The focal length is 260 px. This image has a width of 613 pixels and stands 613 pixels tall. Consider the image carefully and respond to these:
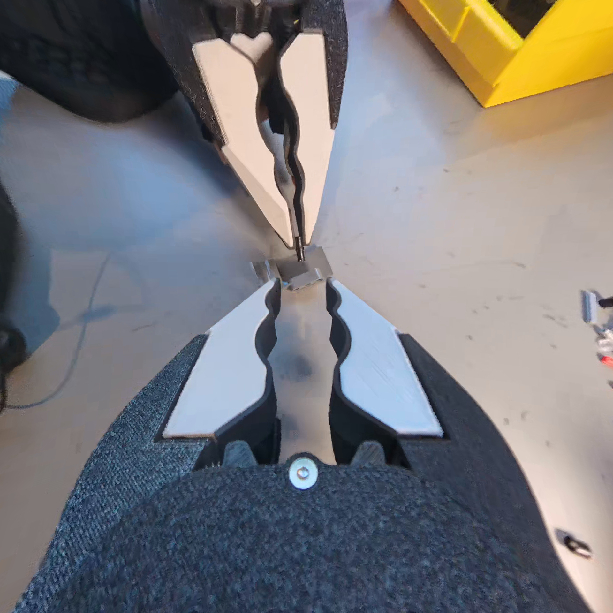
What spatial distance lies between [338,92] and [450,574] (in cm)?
18.4

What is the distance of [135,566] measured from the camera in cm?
4.0

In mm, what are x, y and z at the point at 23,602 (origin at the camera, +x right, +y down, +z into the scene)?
(-43, 46, 40)

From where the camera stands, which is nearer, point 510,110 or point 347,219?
point 347,219

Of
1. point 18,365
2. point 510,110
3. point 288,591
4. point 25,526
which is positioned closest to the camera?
point 288,591

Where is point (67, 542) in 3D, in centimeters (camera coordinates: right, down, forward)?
(-4.2, 4.2, 4.5)

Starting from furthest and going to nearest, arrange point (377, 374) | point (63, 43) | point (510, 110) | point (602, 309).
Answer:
point (510, 110) > point (63, 43) > point (602, 309) > point (377, 374)

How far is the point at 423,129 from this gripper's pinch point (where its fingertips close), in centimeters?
19.9

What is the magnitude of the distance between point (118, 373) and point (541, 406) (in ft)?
0.881

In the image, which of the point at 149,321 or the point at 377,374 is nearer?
the point at 377,374

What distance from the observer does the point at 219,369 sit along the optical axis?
7.9 cm

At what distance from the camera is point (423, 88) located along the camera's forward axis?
250mm

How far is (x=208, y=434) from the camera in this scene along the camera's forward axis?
62mm

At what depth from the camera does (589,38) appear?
0.684ft

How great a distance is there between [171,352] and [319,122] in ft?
0.527

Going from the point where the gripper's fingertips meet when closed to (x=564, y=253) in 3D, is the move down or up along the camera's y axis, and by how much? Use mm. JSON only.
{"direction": "up", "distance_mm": 27}

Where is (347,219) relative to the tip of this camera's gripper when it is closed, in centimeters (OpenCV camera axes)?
(3.2, -5.4, 4.8)

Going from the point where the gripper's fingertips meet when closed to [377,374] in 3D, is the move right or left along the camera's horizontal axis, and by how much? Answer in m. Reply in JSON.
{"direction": "right", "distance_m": 0.022}

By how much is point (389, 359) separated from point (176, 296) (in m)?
0.148

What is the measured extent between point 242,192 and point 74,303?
13.8 cm

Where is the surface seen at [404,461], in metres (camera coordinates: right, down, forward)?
(0.023, 0.036, 0.060)

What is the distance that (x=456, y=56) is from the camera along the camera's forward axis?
0.246 m

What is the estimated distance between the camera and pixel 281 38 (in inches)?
5.22

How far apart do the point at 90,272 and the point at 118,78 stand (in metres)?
0.164

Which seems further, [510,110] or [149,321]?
[510,110]

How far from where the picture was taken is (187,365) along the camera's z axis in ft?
0.265

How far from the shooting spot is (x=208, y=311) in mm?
173
